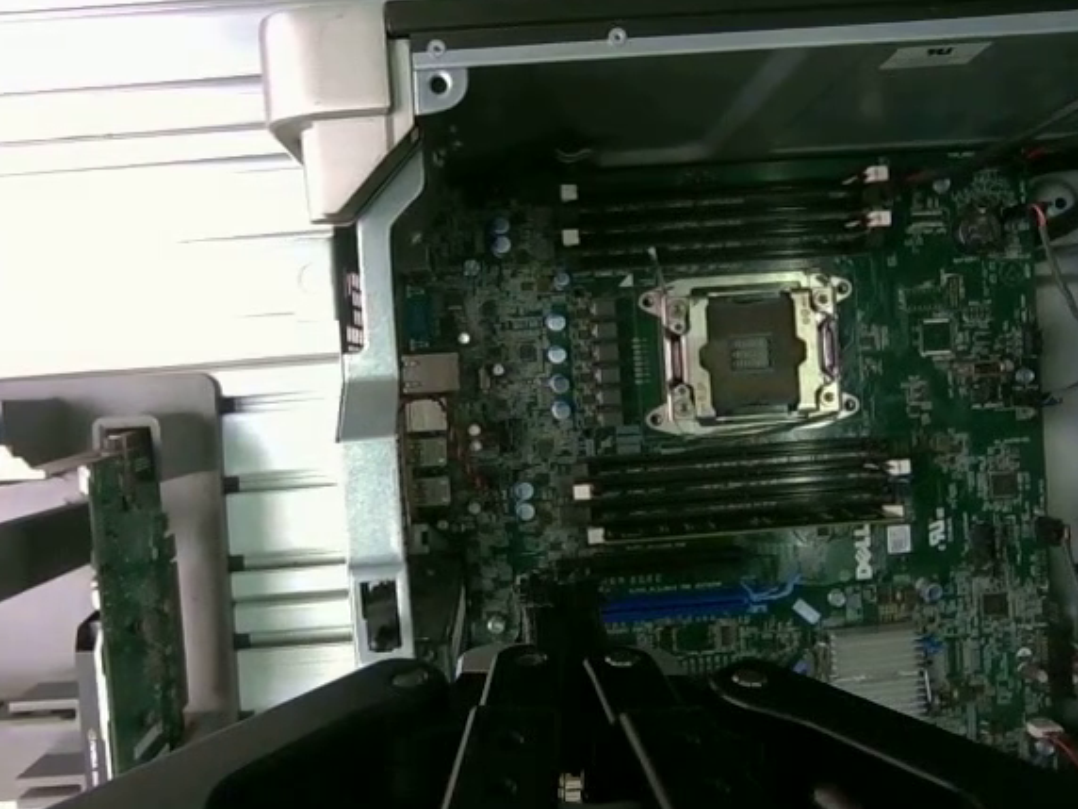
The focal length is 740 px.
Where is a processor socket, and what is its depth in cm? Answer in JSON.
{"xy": [749, 338], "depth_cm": 35.0}
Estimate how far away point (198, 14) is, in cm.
36.3
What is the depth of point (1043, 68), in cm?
25.9
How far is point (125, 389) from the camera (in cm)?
36.4
